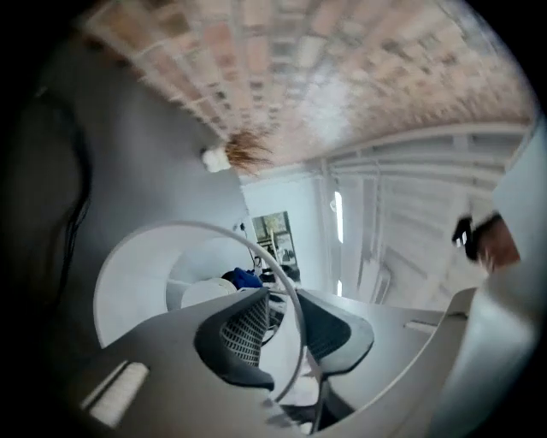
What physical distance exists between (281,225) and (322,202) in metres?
1.582

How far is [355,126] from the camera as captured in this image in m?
0.728

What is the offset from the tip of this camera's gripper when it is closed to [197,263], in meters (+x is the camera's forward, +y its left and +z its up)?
(0.195, 0.222, -0.063)

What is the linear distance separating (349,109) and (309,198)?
12.016ft

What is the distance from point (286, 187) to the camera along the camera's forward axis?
153.48 inches

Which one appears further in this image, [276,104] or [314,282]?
[314,282]

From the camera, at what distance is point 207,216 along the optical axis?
41.1cm

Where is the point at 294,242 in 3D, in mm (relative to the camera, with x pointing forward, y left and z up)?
(4600, -611, -791)

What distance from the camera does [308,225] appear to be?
4.397 meters

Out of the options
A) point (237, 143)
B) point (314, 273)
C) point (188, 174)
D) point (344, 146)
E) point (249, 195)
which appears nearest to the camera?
point (188, 174)

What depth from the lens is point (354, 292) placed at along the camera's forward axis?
341.6 centimetres

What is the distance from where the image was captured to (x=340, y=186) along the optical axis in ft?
11.500

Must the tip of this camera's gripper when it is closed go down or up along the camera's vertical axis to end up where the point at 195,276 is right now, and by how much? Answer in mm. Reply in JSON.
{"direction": "down", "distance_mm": 89}

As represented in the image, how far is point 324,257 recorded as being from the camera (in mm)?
4880

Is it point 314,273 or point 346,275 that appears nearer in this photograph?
point 346,275

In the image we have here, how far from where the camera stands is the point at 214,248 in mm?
412

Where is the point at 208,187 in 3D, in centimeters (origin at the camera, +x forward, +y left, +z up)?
(45.1, 26.2, 12.6)

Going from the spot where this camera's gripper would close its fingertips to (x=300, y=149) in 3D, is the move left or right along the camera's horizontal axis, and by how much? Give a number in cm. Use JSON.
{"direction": "right", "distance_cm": 29.4}

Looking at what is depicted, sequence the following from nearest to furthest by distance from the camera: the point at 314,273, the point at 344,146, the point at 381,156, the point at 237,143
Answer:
1. the point at 237,143
2. the point at 381,156
3. the point at 344,146
4. the point at 314,273

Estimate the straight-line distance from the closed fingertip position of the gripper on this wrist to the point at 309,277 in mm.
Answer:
5822

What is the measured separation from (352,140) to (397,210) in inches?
58.64

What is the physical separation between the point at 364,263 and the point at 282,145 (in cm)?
289.1

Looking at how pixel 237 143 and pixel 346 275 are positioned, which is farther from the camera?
pixel 346 275

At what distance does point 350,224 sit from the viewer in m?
3.325

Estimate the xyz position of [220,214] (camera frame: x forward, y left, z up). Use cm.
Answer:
(51.7, 24.2, 2.7)

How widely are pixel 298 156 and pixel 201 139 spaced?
6.835 ft

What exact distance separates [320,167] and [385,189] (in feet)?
6.629
